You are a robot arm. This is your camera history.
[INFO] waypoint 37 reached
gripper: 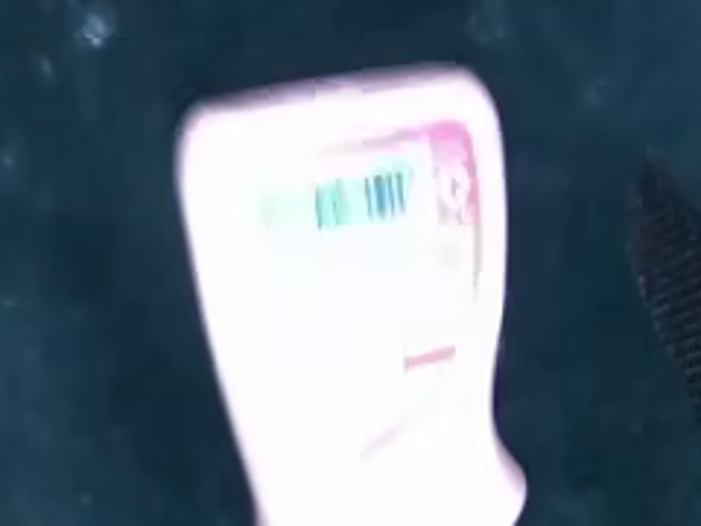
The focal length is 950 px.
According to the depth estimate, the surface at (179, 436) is 7.0 inches from the camera.
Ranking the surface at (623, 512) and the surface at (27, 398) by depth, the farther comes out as the surface at (623, 512).
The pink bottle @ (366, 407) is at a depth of 6.1 inches.
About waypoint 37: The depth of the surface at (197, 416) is 7.0 inches.
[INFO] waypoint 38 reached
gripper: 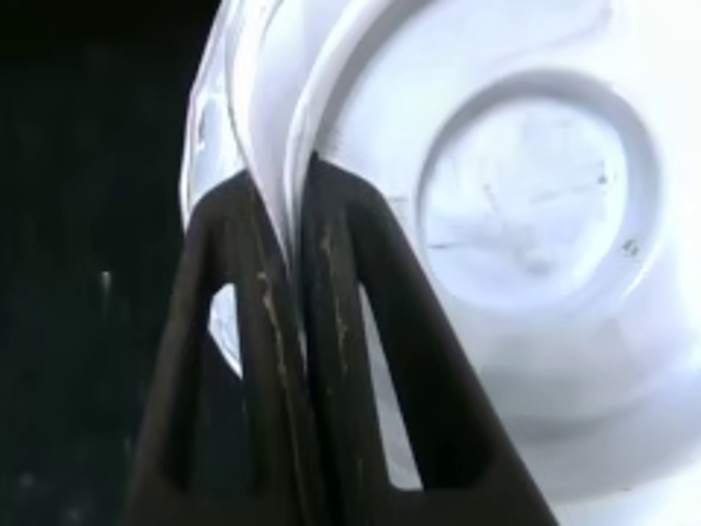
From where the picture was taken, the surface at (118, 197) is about 7.7 inches away.
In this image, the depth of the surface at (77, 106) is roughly 7.6 inches.
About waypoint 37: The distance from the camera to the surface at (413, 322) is 6.1 inches.
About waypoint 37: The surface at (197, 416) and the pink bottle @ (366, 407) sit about 1.5 inches from each other.
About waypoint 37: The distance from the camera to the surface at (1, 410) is 6.6 inches.
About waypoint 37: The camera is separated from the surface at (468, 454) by 6.5 inches.
